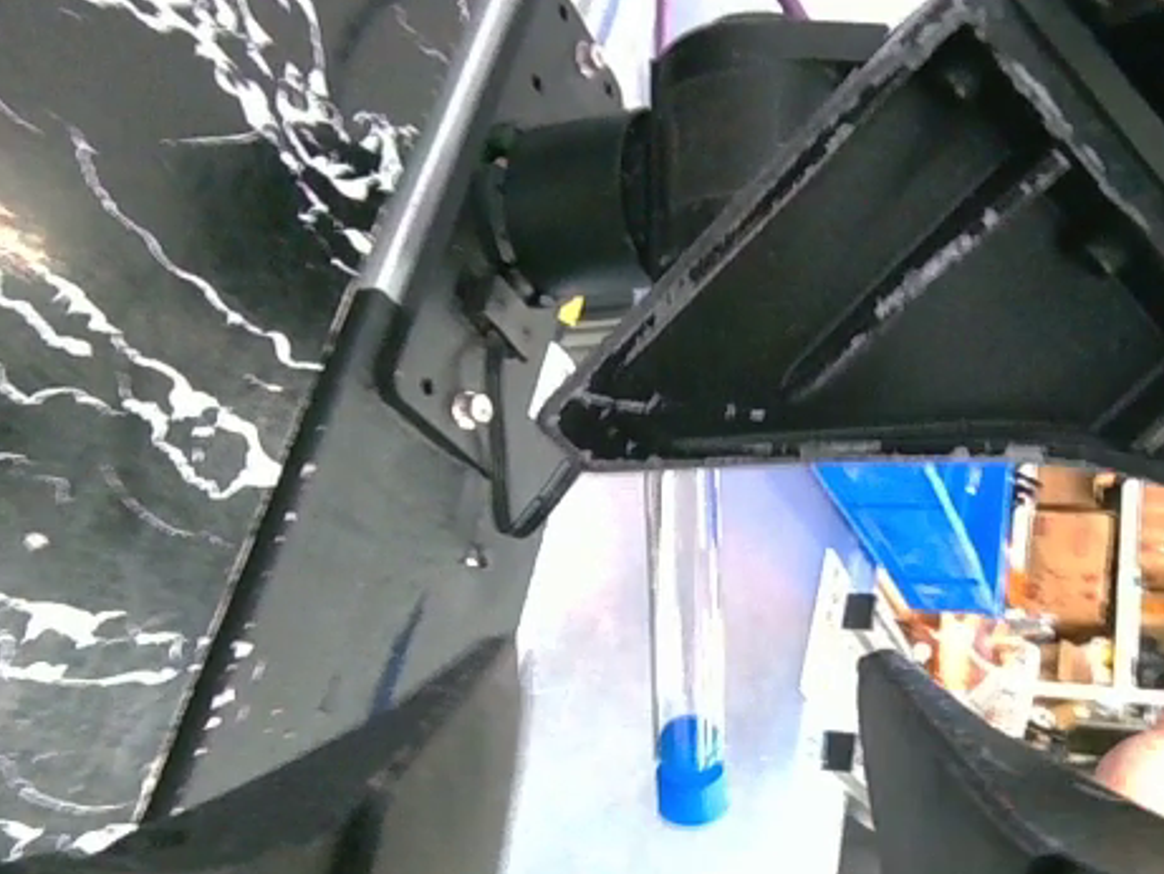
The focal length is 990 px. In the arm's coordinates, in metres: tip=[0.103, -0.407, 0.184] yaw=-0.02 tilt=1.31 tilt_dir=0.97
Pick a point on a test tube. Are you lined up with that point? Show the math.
Test tube: pixel (682, 496)
Spot straight below the gripper: (17, 634)
Gap right in the picture: about 0.042 m
Gap up in the picture: about 0.031 m
Picture right, in the arm's axes = (cos(yaw), sin(yaw)) = (cos(-0.02), sin(-0.02)) = (1.000, -0.020)
Picture up, in the arm's axes = (-sin(yaw), cos(yaw)) = (0.020, 1.000)
Move = gap right * picture right + gap up * picture up = 0.042 * (1.000, -0.020) + 0.031 * (0.020, 1.000) = (0.043, 0.030) m
Goal = tip + move = (0.103, -0.407) + (0.043, 0.030) = (0.146, -0.377) m
Distance to move = sqrt(0.043^2 + 0.030^2) = 0.052 m
Lined up (within 0.02 m)? 0.052 >= 0.02, so no
